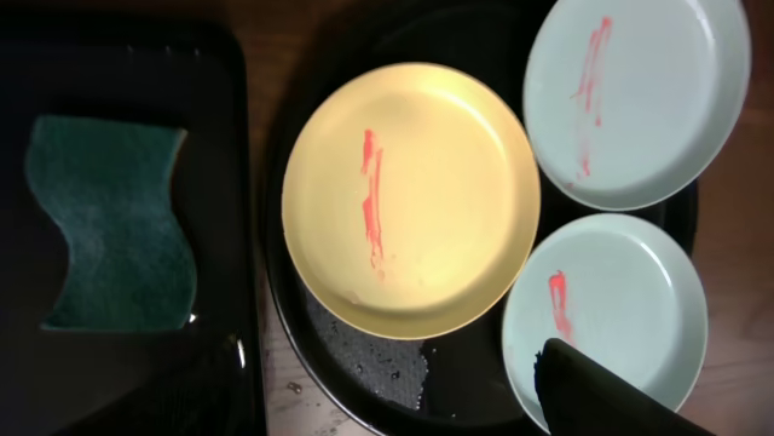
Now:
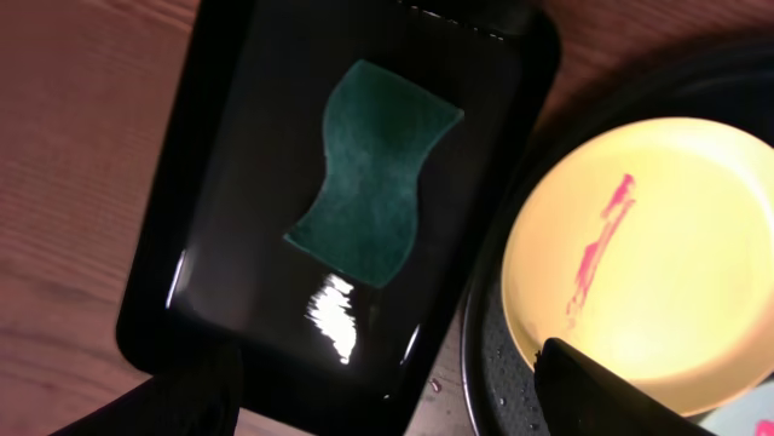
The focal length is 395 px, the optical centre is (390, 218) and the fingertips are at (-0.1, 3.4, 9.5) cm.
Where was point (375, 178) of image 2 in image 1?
[117, 226]
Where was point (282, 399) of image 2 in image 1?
out of view
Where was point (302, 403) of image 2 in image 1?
out of view
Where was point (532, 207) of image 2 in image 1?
[292, 191]
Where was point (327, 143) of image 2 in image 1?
[50, 212]
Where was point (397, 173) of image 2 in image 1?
[142, 213]
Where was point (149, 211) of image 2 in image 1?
out of view
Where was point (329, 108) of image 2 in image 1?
[31, 176]
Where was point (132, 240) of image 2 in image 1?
out of view
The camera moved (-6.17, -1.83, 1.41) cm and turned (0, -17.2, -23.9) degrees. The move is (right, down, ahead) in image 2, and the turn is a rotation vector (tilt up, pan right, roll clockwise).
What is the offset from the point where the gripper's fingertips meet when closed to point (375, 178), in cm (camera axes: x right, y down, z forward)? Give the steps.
In image 1: (117, 226)
Lens distortion: small
Without the rotation = (117, 226) rotated by (0, 17.2, 23.9) degrees = (280, 151)
Shift in x = 280 - 375 = -95 px
Pixels from centre = 280 - 390 = -110 px
Depth = (focal length * move right - pixels from centre * move ahead) / shift = (395 * (-6.17) - (-110) * 1.41) / (-95) = (-2437.15 - (-155.1)) / (-95) = -2282.05 / (-95) = 24.0 cm
Right of the camera = (x - centre x) * depth / focal length = (375 - 390) * 24.0 / 395 = -0.9 cm
Down from the camera = (y - centre y) * depth / focal length = (178 - 218) * 24.0 / 395 = -2.4 cm
From the fingertips = (right, down, depth) - fingertips = (-0.9, -2.4, 24.0) - (-0.1, 3.4, 9.5) = (-0.8, -5.8, 14.5) cm
Between the fingers? no
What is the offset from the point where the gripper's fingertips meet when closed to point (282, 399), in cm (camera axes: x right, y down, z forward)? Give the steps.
In image 1: out of view, so can't triangulate
Depth by eye ≈ 26.8 cm
Right of the camera = (x - centre x) * depth / focal length = (282 - 390) * 26.8 / 395 = -7.3 cm
Down from the camera = (y - centre y) * depth / focal length = (399 - 218) * 26.8 / 395 = 12.3 cm
From the fingertips = (right, down, depth) - fingertips = (-7.3, 12.3, 26.8) - (-0.1, 3.4, 9.5) = (-7.2, 8.9, 17.3) cm
Between the fingers? no
